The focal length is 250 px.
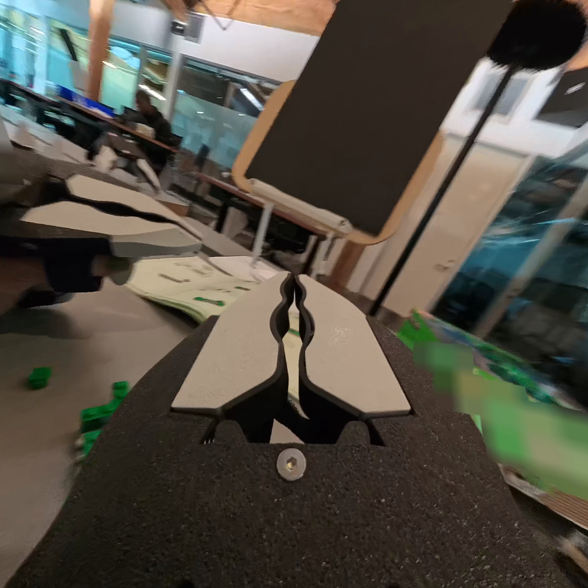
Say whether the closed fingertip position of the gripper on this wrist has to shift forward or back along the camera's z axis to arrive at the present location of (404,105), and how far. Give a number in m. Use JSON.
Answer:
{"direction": "forward", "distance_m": 0.268}

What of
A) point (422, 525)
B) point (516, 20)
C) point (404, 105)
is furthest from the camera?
point (516, 20)

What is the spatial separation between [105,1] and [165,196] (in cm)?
520.4

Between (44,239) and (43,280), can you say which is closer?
(44,239)

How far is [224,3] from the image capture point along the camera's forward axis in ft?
13.099

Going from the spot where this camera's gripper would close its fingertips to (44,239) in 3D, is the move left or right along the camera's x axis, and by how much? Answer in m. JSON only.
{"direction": "left", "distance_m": 0.133}

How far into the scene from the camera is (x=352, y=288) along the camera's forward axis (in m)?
3.851

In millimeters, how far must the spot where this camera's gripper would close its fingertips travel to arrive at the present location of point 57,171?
178

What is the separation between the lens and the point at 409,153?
40.1cm

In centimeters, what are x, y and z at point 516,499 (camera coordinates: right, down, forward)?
(21.3, 19.6, 23.6)

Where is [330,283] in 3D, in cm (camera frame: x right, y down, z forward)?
(39.3, -11.6, 262.8)

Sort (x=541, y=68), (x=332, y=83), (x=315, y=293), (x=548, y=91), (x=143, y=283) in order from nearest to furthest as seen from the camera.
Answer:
1. (x=315, y=293)
2. (x=143, y=283)
3. (x=332, y=83)
4. (x=541, y=68)
5. (x=548, y=91)

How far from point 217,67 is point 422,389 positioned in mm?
6167

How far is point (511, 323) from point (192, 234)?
3924 mm

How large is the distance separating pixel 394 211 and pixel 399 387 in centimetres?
38.9

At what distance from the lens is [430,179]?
3.231m

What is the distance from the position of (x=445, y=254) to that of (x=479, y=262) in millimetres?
466

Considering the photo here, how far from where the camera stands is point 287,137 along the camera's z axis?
464 mm

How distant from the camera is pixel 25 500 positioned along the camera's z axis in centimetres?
11.0

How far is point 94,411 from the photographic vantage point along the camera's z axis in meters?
0.138

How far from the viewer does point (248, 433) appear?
72mm

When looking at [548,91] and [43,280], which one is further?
[548,91]

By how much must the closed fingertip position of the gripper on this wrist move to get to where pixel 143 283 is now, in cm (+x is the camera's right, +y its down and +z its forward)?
(-18.7, -0.3, 16.3)

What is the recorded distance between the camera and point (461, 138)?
9.962ft

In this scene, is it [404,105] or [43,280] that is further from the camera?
[404,105]

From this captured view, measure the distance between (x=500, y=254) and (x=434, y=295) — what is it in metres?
0.942

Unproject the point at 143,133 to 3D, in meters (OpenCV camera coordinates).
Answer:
(-1.679, -1.796, 2.758)
